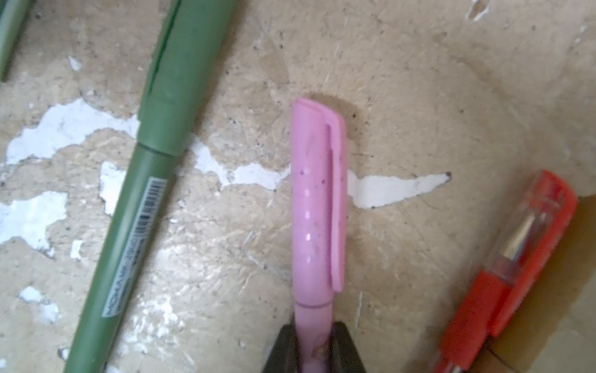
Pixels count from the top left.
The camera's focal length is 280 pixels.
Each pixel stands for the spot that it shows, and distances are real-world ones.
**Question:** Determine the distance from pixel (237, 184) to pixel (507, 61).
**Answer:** around 9.7 centimeters

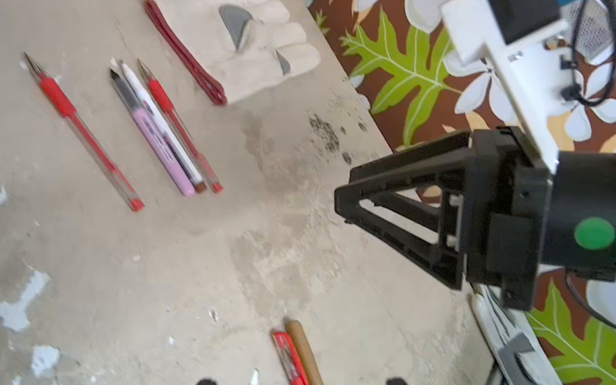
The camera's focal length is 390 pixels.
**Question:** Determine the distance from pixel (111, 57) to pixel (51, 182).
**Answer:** around 13.3 centimeters

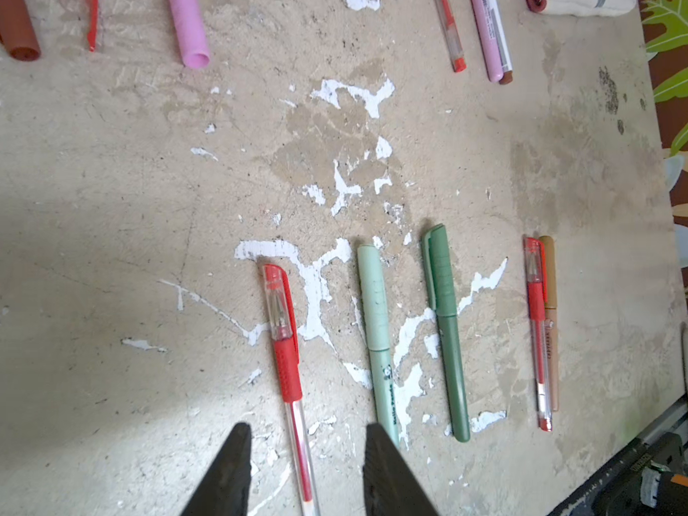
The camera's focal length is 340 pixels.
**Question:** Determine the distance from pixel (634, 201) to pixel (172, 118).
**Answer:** around 53.7 centimeters

